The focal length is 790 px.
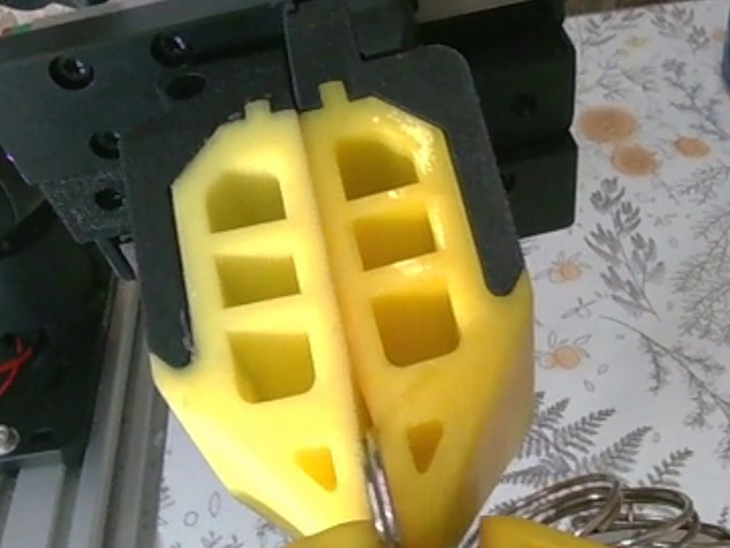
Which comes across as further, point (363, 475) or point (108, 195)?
point (108, 195)

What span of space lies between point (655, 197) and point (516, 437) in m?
0.380

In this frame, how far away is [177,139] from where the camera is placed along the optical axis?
119 millimetres

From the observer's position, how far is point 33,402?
0.393 m

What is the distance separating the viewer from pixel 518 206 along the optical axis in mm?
161

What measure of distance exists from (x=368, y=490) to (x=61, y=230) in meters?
0.327

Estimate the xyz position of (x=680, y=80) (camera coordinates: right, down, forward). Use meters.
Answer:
(0.220, -0.135, 0.532)

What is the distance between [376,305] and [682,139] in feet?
1.444

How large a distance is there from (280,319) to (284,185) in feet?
0.064

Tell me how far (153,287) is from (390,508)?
0.043m

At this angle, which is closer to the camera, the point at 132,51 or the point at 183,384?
the point at 183,384

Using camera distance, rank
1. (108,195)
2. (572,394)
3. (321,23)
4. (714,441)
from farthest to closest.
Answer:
(572,394), (714,441), (108,195), (321,23)

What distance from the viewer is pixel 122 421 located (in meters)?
0.396

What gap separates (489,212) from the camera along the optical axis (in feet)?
0.354

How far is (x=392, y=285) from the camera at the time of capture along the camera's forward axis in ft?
0.345

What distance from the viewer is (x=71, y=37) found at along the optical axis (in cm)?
12.6

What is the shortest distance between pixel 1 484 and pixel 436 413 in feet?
1.107

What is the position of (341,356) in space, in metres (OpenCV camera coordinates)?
(-0.003, 0.010, 0.102)

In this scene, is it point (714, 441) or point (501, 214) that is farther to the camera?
point (714, 441)

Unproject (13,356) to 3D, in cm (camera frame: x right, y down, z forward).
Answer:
(-17.6, 4.1, 41.2)

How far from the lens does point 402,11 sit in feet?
0.402

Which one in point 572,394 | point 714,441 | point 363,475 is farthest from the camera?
point 572,394

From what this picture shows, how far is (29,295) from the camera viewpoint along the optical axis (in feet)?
1.289
